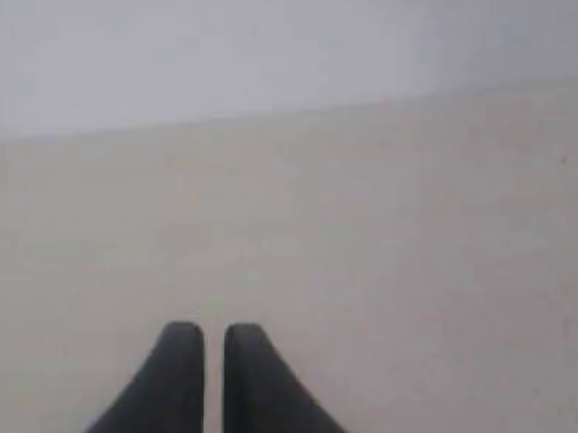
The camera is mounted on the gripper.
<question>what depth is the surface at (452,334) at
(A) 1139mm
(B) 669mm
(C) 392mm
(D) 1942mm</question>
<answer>(C)</answer>
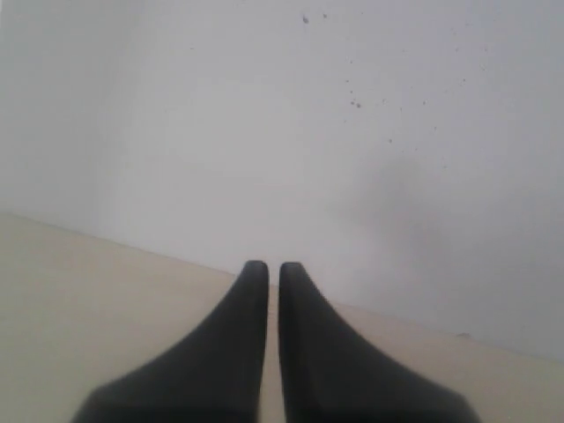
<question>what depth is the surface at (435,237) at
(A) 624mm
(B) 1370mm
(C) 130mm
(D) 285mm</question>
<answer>(A)</answer>
